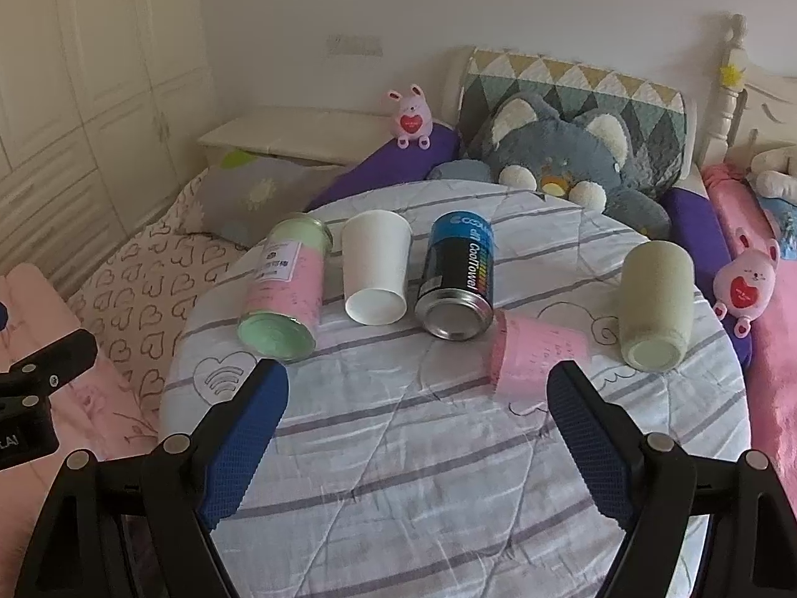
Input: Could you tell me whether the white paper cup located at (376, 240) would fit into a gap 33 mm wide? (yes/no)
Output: no
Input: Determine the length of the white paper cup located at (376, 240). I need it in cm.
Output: 10.4 cm.
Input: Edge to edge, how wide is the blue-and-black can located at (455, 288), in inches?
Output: I'd say 2.3 in.
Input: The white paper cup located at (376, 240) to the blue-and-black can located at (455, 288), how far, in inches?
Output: Straight line: 3.4 in.
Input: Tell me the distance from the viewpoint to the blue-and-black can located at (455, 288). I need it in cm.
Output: Approximately 29.4 cm.
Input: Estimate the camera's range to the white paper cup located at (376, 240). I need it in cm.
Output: I'd say 33.6 cm.
